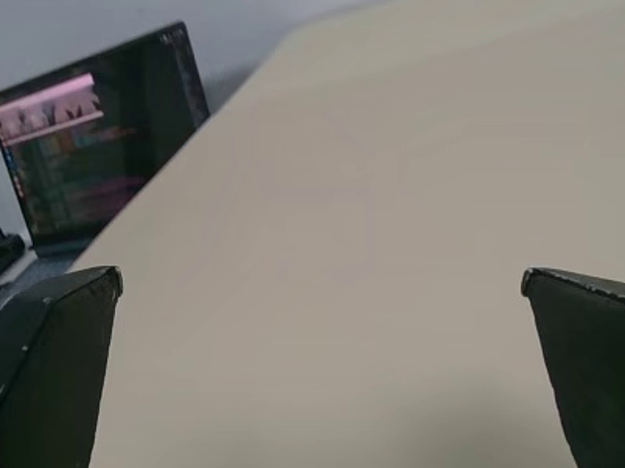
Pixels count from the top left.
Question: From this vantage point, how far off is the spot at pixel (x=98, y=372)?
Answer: Estimated at 9 cm.

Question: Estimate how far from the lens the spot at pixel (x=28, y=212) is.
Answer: Approximately 86 cm.

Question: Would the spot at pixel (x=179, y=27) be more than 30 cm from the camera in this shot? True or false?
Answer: true

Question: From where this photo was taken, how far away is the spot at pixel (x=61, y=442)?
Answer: Approximately 7 cm.

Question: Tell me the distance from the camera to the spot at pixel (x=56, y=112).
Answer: It's 80 cm away.

